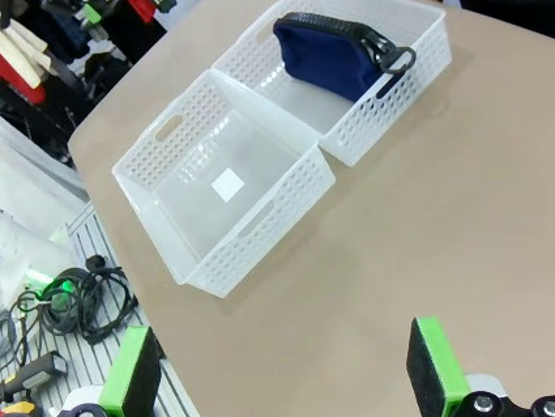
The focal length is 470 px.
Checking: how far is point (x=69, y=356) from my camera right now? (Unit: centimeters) 85.2cm
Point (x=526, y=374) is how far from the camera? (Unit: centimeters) 33.7cm
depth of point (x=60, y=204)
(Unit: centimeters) 201.5cm
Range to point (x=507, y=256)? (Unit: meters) 0.397m
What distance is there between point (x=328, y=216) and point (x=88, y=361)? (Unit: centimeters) 57.9cm
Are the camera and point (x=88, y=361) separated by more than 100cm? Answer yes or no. no
